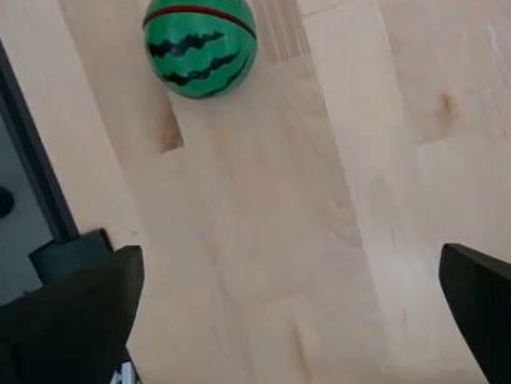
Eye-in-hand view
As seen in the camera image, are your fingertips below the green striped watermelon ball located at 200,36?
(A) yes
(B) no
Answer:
A
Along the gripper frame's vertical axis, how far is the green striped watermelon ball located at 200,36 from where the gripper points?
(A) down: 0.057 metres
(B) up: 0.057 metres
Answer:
B
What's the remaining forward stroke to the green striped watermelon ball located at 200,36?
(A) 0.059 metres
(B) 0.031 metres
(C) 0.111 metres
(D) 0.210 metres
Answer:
C
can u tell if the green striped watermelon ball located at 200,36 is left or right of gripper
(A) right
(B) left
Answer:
B
